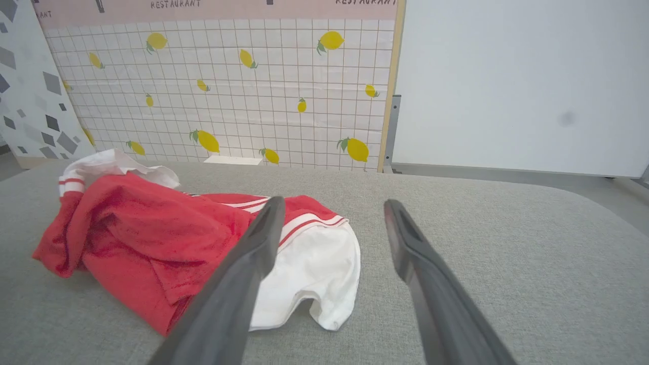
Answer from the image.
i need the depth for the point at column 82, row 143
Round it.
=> About 108 centimeters
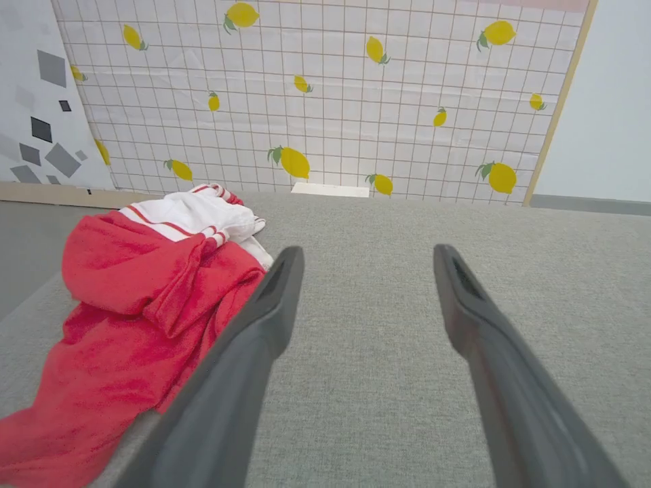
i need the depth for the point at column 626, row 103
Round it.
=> About 88 centimeters
